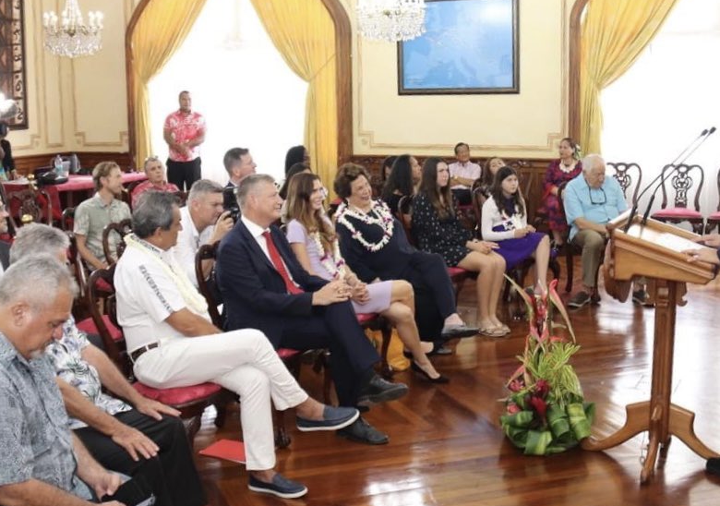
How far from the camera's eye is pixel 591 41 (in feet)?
31.3

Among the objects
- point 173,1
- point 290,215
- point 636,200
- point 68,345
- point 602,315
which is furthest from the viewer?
point 173,1

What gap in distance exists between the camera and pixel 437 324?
228 inches

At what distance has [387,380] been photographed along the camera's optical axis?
5307 mm

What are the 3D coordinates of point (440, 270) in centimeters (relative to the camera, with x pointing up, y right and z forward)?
(-9, 44, 580)

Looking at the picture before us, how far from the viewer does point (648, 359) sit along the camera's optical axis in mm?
5783

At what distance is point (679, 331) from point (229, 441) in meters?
3.21

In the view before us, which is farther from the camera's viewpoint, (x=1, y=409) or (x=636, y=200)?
(x=636, y=200)

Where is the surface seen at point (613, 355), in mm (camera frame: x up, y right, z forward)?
(-562, 1397, 5889)

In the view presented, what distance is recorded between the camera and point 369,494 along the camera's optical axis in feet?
12.8

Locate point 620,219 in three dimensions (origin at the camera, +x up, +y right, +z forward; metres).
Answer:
(0.14, 1.08, 4.42)

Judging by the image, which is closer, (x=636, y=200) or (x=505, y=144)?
(x=636, y=200)

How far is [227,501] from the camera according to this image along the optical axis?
3838 mm

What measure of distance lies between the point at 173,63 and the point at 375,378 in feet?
24.6

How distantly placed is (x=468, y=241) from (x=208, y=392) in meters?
2.99

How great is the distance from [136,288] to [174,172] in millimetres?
6838

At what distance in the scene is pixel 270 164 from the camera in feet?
37.1

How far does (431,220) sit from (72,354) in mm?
3392

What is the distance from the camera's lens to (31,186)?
8.31 m

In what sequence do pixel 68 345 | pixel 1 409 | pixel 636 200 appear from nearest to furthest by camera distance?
pixel 1 409, pixel 68 345, pixel 636 200

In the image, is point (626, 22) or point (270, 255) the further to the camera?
point (626, 22)

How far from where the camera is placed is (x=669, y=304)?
400 cm

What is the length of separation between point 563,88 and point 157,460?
724 centimetres
